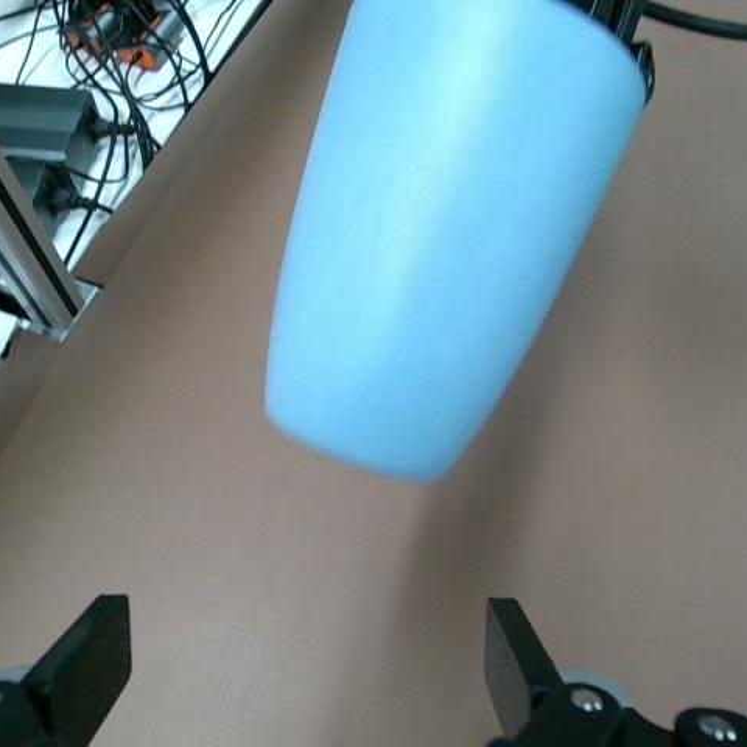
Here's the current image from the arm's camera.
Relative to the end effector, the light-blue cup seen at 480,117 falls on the right.
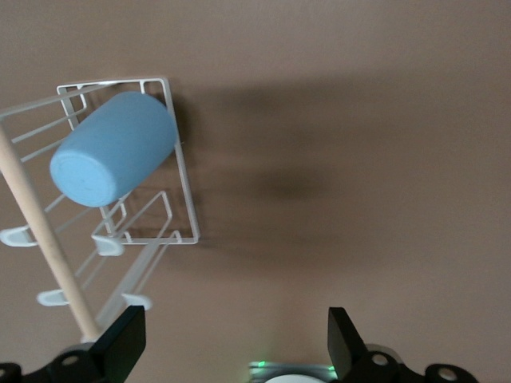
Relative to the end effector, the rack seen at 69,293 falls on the left.
